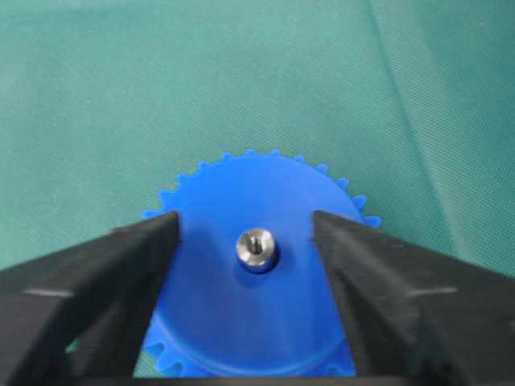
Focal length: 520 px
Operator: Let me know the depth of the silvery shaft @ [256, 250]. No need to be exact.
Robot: Estimated at 15 cm.
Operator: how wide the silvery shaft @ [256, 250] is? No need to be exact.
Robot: Just about 1 cm.
